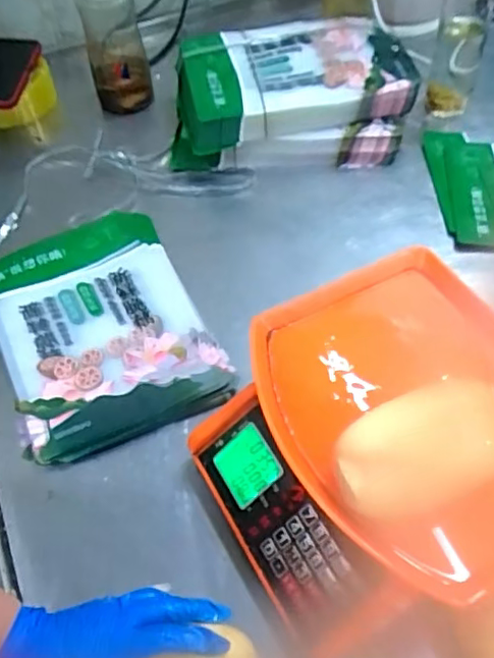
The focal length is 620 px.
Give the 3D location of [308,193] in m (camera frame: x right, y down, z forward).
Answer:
(0.082, -0.178, 0.850)

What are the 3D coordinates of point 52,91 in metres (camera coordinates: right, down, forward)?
(-0.279, -0.337, 0.939)

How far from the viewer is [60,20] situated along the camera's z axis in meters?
1.015

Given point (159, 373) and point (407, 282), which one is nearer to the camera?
point (407, 282)

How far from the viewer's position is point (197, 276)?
803 mm

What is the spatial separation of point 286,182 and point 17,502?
537 millimetres

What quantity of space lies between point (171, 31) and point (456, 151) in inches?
21.24

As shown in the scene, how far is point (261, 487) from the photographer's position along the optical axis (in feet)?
1.731

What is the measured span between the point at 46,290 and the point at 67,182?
226mm

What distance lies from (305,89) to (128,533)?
61.1 centimetres

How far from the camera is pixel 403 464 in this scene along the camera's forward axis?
16.27 inches

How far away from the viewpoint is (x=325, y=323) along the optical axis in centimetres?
55.5

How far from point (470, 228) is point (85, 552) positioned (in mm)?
572

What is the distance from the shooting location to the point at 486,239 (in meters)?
0.747

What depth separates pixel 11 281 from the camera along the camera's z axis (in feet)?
2.430

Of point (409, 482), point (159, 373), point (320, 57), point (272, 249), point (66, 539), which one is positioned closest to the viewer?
point (409, 482)

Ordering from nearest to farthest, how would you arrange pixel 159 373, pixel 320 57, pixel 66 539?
pixel 66 539
pixel 159 373
pixel 320 57

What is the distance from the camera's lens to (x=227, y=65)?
34.47 inches

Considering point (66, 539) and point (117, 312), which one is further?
point (117, 312)

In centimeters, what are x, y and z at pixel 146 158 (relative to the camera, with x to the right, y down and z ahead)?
(-14.1, -23.6, 90.5)

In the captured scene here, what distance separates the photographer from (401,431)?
415mm

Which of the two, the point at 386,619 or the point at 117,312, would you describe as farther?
the point at 117,312

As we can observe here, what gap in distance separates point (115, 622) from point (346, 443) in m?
0.221
